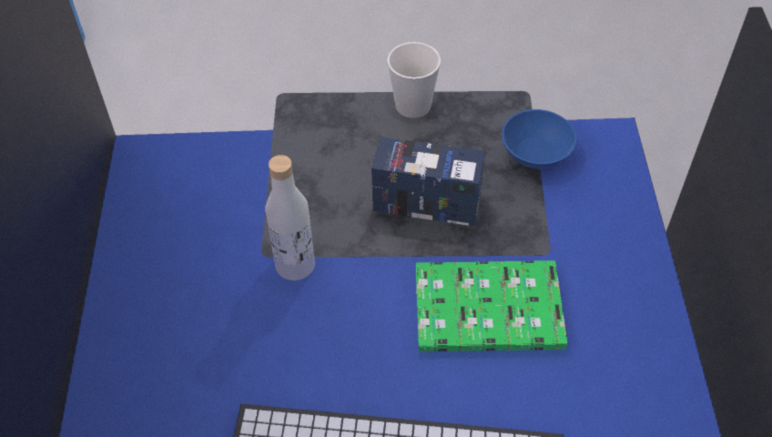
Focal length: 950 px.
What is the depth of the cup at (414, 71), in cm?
159.6
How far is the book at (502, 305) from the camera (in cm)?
137.2
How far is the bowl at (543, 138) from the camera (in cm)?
153.6
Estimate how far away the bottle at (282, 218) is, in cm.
130.3
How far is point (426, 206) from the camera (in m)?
1.460
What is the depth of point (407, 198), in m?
1.454
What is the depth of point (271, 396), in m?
1.302
